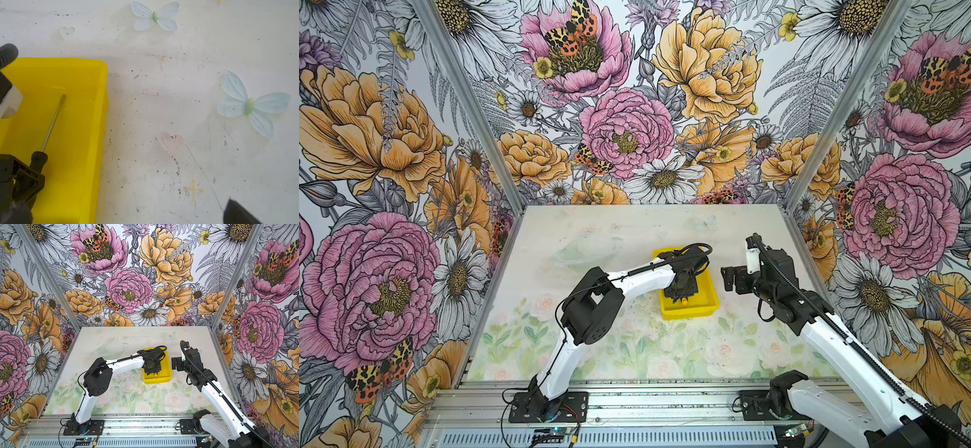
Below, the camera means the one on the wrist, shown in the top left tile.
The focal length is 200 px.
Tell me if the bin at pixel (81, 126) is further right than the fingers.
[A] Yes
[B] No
[B]
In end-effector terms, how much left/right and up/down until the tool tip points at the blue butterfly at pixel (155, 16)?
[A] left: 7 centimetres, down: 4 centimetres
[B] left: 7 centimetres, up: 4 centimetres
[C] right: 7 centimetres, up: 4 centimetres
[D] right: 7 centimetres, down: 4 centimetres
[C]
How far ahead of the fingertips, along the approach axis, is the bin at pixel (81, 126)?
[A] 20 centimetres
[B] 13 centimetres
[A]
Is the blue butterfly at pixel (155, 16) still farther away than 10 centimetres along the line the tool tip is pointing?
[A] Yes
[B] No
[A]
